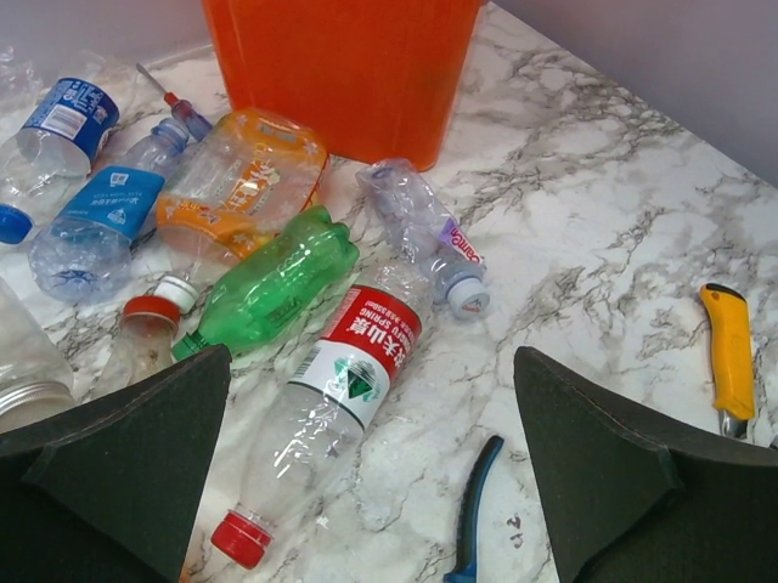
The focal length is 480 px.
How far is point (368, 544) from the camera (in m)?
0.31
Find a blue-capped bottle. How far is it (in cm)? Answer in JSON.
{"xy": [50, 154], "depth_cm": 40.9}
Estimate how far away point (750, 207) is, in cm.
53.3
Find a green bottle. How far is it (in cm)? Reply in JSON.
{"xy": [255, 300], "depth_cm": 34.7}
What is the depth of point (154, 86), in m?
0.53
